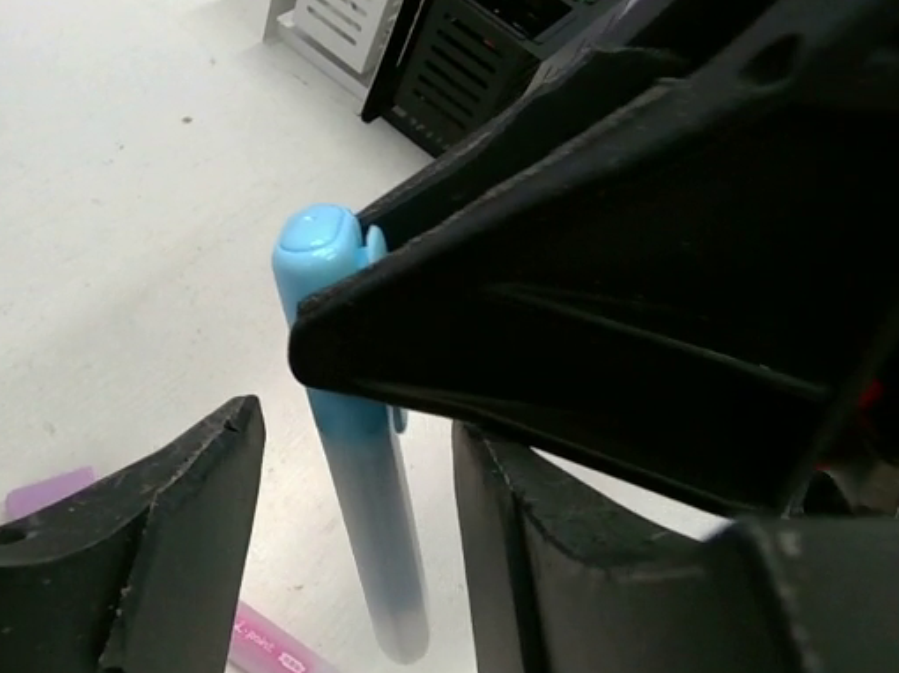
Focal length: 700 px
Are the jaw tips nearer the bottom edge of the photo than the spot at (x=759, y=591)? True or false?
false
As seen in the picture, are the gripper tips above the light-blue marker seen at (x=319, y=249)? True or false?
false
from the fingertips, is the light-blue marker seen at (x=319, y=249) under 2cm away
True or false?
false
